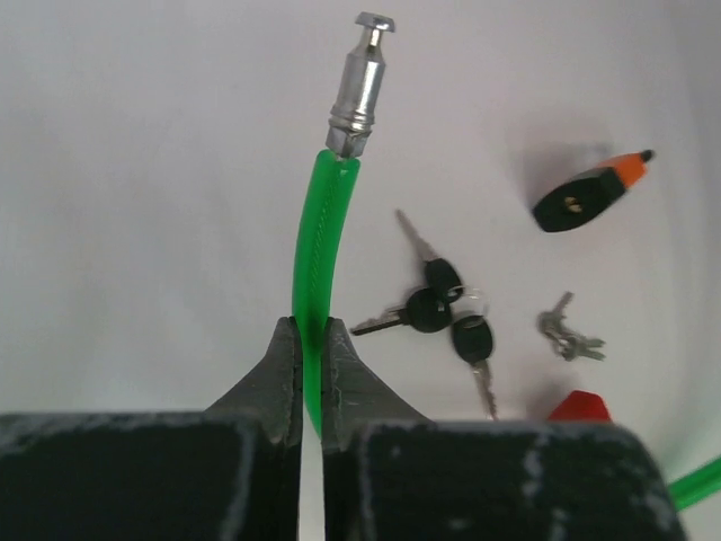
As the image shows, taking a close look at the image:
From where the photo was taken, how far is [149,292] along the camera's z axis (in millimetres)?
208

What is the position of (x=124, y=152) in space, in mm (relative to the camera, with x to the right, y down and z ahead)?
(-110, -55, 217)

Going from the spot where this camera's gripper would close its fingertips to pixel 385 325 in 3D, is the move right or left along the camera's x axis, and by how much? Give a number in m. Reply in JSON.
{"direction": "right", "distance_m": 0.026}

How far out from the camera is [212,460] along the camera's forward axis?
1.26 inches

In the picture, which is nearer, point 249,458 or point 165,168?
point 249,458

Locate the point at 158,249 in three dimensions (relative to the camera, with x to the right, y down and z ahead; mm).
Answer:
(-92, -9, 213)

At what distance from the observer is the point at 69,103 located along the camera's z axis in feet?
0.701

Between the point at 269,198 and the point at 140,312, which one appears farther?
the point at 269,198

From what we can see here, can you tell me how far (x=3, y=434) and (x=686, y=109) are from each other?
420 millimetres

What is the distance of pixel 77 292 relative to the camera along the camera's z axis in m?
0.198

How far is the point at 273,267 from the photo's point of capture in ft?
0.753

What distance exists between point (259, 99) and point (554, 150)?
0.587 feet

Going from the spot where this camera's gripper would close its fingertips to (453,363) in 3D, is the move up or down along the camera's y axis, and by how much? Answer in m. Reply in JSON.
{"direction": "down", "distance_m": 0.029}

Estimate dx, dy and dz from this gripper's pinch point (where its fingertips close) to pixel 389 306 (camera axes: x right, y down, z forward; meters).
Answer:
(0.028, 0.000, 0.096)

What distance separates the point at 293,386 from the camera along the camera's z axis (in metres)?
0.093

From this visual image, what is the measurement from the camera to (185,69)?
0.236 meters

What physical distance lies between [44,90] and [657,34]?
0.392 m

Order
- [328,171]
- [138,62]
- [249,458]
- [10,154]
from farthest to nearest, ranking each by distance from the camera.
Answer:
[138,62] > [10,154] > [328,171] > [249,458]

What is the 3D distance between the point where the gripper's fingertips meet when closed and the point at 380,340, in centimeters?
9.5

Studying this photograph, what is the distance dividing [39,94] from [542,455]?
25.6cm

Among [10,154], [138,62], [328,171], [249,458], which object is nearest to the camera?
[249,458]

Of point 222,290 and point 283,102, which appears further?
point 283,102

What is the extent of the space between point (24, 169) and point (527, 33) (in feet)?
0.980

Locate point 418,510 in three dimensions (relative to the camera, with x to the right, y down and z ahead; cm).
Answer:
(0.4, 1.5, 3.1)

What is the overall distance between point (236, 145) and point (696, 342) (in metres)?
0.291

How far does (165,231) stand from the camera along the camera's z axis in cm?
21.6

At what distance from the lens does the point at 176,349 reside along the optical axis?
8.16 inches
